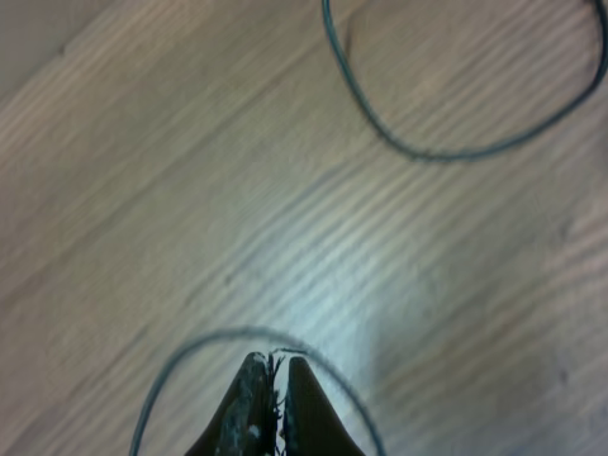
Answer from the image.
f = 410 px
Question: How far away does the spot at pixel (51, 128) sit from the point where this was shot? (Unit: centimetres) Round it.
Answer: 34 cm.

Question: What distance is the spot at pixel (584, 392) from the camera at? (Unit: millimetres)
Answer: 226 mm.

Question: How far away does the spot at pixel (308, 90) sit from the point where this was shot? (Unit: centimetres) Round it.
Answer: 30 cm.

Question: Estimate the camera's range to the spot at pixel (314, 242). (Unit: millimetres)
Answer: 272 mm.

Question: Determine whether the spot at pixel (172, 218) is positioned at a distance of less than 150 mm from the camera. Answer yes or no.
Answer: No.

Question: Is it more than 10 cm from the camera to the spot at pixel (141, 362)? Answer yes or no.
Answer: Yes.

